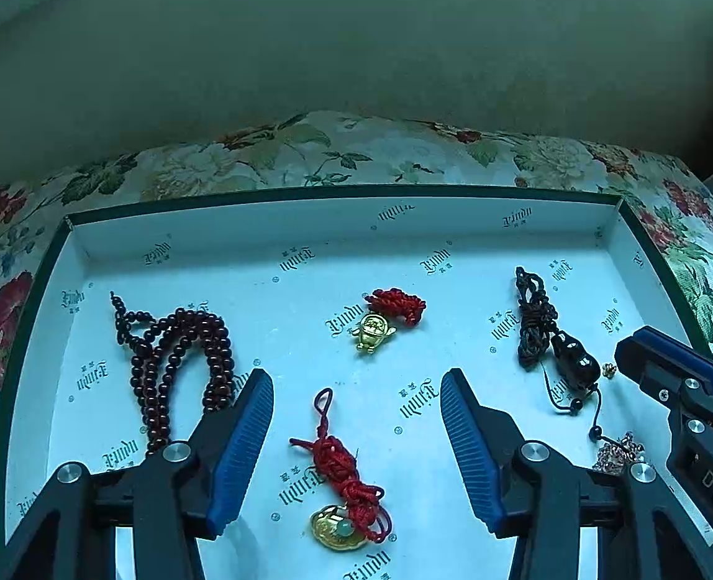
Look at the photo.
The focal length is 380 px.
- point (492, 61) depth (centimetres): 32.8
- camera depth of point (511, 277) (centimetres): 19.5
- point (513, 312) camera range (centimetres): 18.2
